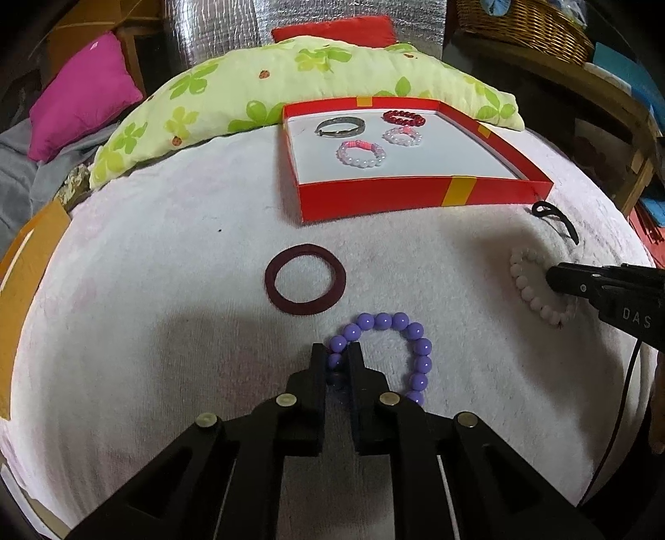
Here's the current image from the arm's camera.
How far away from the viewer does pixel [174, 277] sit, in inches? Number only. 6.3
From the camera's point of view, is the white towel at [166, 290] more than 14 in away? No
Work out how far pixel [511, 194] is from the camera's viewpoint. (in inches) Number only. 7.2
what is distance between pixel [174, 277] and the white towel at [166, 290]
(in inches) Number only. 0.5
Estimate how far pixel [474, 253] lies from pixel [361, 125] in the physical scene. (in inches) Number only. 9.0
Tell me: pixel [474, 253] or pixel [192, 182], which is nearer the camera? pixel [474, 253]
camera to pixel [277, 295] distance pls
(in inches) Number only. 5.7
Estimate the distance between the camera and pixel [361, 125]. (in inches) Number only. 11.0
